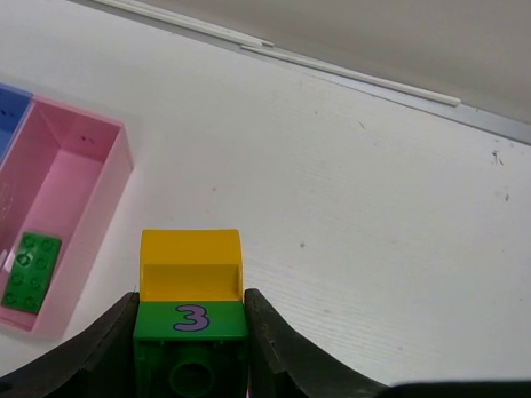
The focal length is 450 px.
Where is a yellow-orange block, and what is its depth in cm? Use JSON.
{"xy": [183, 264], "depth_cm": 13.9}
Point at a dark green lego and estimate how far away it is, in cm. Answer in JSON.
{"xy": [191, 344], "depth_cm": 12.1}
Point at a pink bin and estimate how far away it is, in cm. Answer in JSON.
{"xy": [60, 182], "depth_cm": 40.1}
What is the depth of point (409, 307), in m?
0.387
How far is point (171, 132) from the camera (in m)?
0.422
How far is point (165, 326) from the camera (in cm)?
12.4
